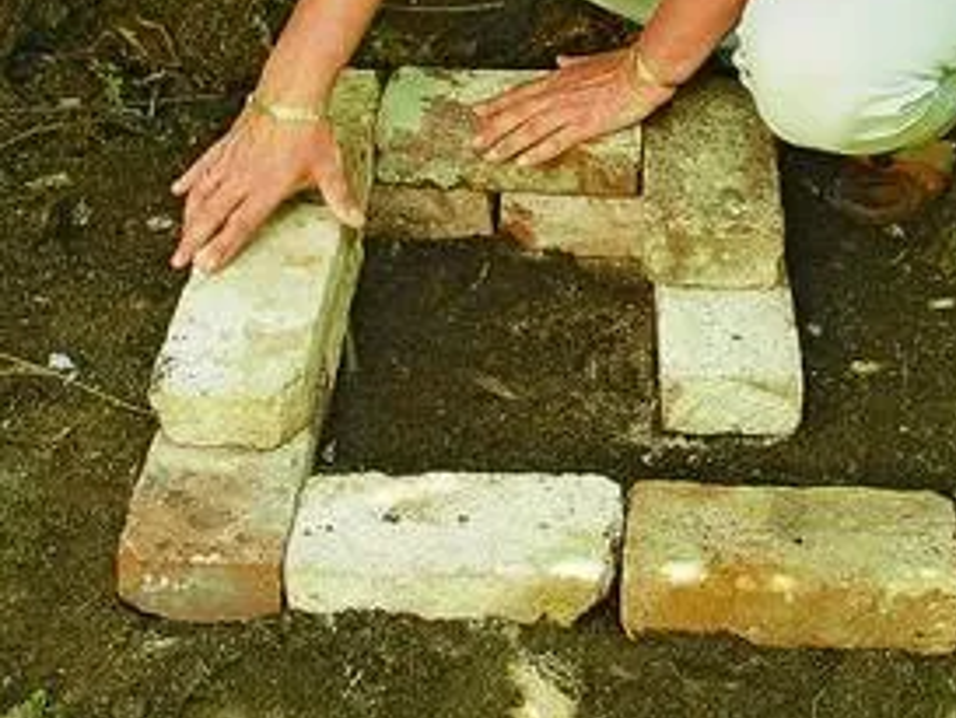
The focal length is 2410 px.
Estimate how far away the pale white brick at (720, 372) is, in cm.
303.9
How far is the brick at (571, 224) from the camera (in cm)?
336.9
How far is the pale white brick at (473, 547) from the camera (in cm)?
274.6
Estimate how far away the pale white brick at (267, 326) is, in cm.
291.9
